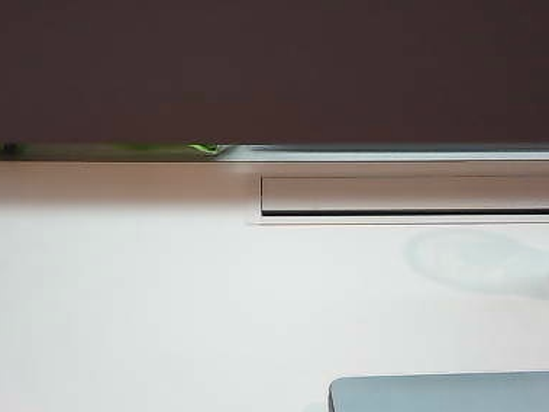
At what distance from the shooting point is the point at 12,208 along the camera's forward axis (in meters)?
0.58

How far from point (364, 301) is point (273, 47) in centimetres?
29.9

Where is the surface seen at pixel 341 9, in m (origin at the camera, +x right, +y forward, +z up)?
(0.062, 0.627, 0.182)

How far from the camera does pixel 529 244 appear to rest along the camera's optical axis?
523 millimetres

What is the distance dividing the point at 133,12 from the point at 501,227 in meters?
0.38

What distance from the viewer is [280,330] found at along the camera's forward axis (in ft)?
1.35

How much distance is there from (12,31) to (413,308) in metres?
0.45

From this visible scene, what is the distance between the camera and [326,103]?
26.36 inches

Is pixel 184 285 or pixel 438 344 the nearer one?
pixel 438 344

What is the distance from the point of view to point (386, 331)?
1.352 ft

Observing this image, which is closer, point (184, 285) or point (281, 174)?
point (184, 285)

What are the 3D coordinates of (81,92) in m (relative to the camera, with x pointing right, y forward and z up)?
(-0.188, 0.659, 0.110)

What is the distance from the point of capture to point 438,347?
39.6 centimetres

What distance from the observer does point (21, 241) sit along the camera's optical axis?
0.52 m

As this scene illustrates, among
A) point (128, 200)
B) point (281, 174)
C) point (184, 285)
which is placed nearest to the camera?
point (184, 285)

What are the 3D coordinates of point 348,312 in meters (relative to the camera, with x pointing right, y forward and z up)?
(0.049, 0.432, -0.071)

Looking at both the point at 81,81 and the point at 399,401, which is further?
the point at 81,81

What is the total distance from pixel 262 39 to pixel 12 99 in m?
0.25

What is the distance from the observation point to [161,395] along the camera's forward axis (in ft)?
1.17

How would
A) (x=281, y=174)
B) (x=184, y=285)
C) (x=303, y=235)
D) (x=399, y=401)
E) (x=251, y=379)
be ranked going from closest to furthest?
(x=399, y=401) → (x=251, y=379) → (x=184, y=285) → (x=303, y=235) → (x=281, y=174)

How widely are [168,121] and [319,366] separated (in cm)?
37.1

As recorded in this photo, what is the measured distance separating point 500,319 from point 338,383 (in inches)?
5.85

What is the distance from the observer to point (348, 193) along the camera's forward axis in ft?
2.02
